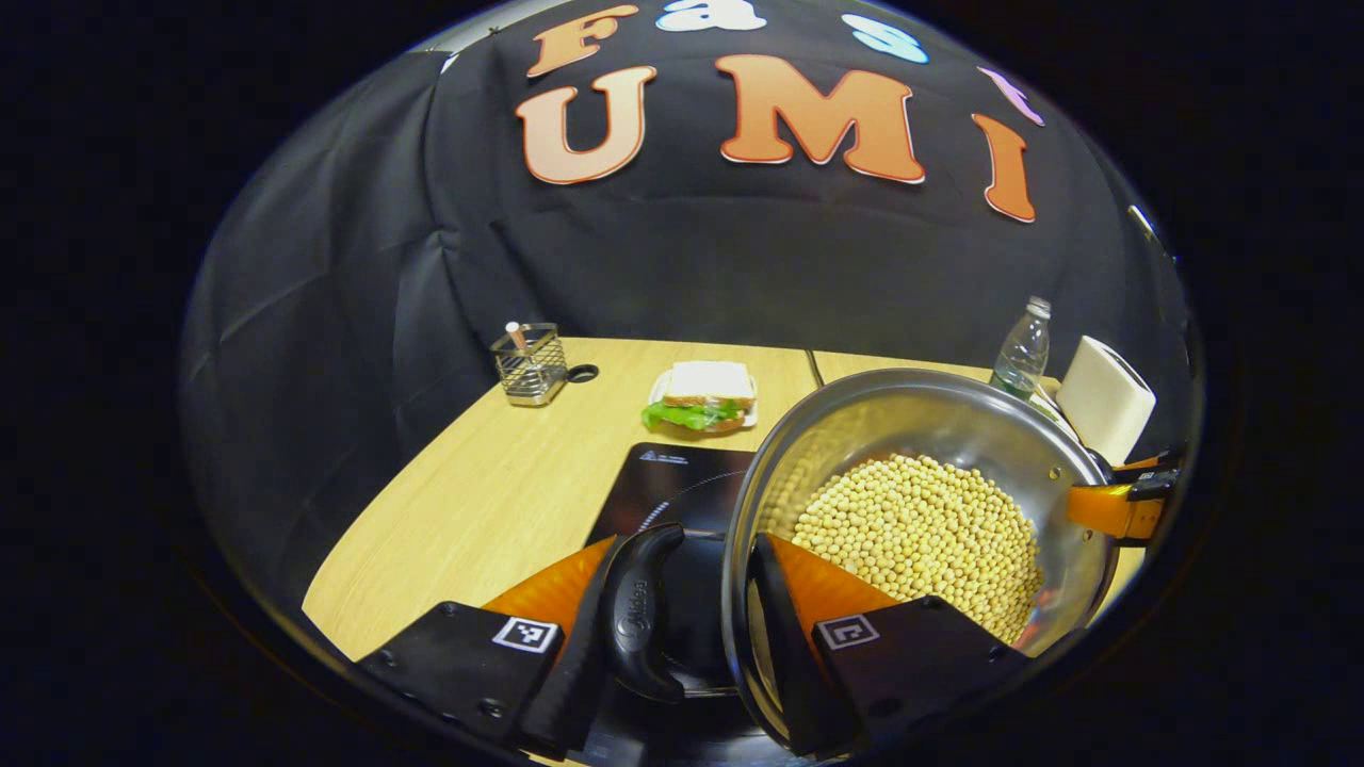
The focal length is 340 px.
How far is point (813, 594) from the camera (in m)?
0.079
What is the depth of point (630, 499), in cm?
27.8
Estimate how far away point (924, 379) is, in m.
0.185
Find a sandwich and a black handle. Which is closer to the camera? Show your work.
Sandwich: at (708, 397), depth: about 41.3 cm
Black handle: at (632, 594), depth: about 8.8 cm
Comparison: 8.8 < 41.3
Closer to the camera: black handle
